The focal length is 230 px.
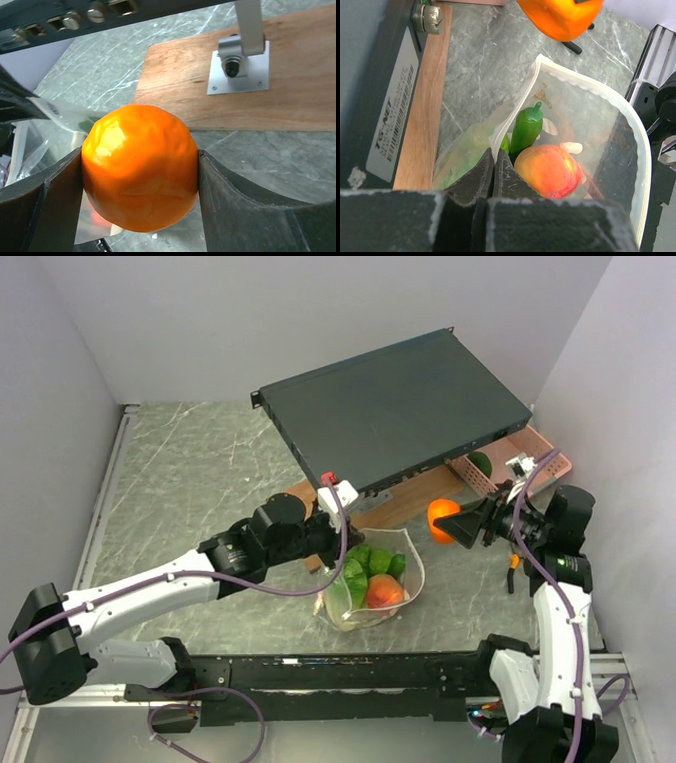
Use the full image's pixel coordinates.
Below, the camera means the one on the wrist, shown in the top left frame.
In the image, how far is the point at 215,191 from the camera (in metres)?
0.107

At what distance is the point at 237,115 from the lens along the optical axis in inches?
14.77

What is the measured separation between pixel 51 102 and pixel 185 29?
402mm

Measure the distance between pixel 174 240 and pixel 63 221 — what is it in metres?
0.283

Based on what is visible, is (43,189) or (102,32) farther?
(102,32)

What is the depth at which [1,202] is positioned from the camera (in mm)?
60

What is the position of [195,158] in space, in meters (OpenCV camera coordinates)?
(0.016, 0.019, 0.135)

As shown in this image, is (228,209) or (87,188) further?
(87,188)

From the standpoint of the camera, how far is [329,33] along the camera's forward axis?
1.192 feet

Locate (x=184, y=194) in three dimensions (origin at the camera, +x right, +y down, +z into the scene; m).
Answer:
(0.009, 0.039, 0.128)

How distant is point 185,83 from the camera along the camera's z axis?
45.2 cm

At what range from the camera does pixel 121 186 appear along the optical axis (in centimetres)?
11.4

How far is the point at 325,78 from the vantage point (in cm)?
34.0

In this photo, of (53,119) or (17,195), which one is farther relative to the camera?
(53,119)

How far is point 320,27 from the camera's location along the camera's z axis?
1.231 ft

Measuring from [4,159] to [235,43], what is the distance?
0.684m

